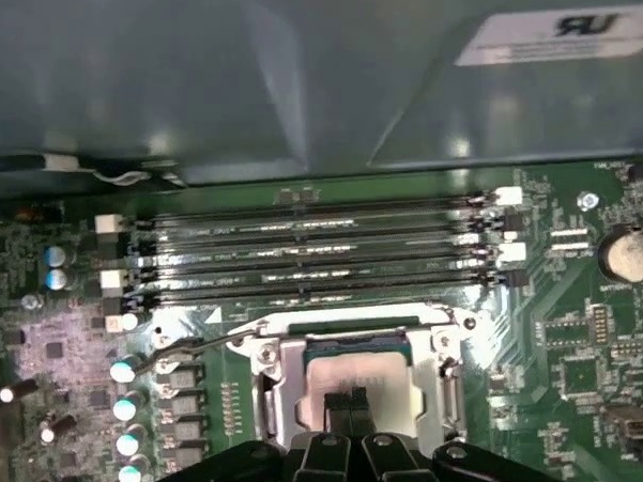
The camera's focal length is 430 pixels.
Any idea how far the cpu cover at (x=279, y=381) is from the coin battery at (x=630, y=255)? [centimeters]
They're about 14.8 cm apart.
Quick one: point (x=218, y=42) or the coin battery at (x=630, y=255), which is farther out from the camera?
I think the coin battery at (x=630, y=255).
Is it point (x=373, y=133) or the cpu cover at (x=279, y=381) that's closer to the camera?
Point (x=373, y=133) is closest.
